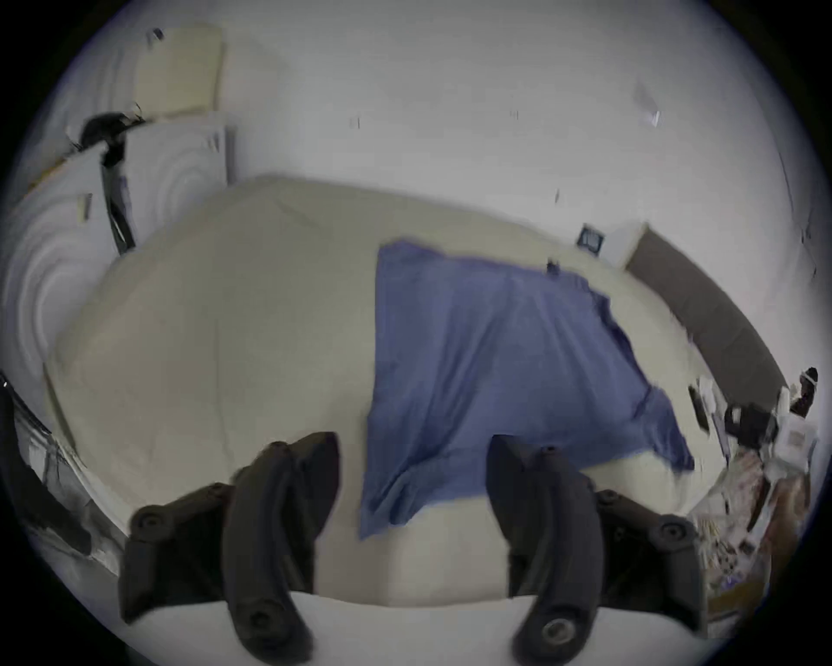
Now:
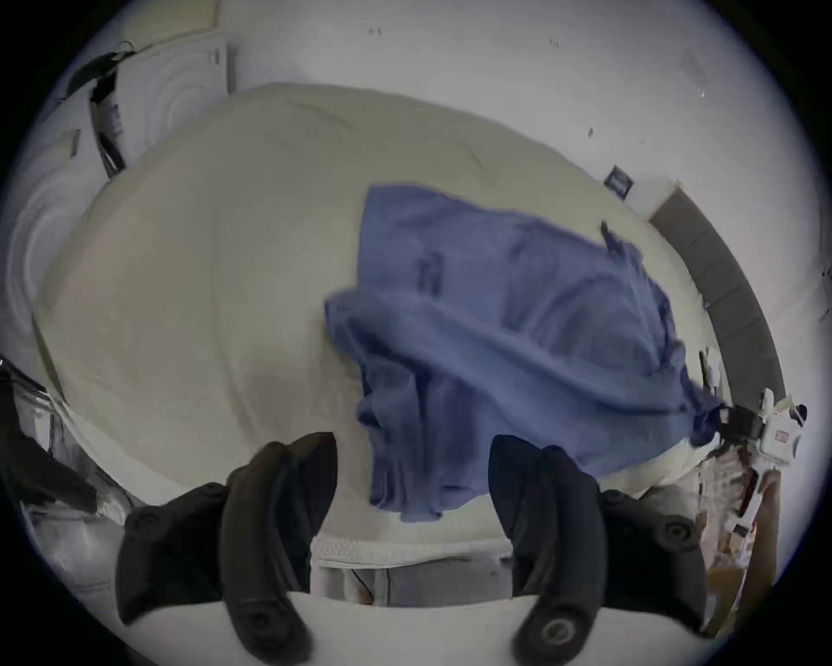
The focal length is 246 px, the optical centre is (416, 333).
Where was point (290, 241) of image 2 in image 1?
[282, 362]
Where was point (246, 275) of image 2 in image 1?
[247, 391]
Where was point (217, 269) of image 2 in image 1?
[223, 381]
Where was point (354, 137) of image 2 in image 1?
[336, 249]
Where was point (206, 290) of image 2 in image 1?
[215, 399]
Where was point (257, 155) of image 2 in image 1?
[253, 267]
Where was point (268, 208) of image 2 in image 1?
[263, 327]
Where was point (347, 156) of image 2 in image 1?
[330, 272]
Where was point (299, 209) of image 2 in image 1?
[289, 330]
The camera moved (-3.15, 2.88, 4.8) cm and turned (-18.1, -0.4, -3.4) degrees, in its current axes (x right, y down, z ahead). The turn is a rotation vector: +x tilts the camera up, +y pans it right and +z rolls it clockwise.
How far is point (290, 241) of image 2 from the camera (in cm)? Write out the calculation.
Same point in image 1: (282, 362)
Lens distortion: too large to triangulate
Depth by eye ≈ 19.4 cm
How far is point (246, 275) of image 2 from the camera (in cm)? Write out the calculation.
Same point in image 1: (247, 391)
Lens distortion: too large to triangulate
Depth by eye ≈ 17.0 cm
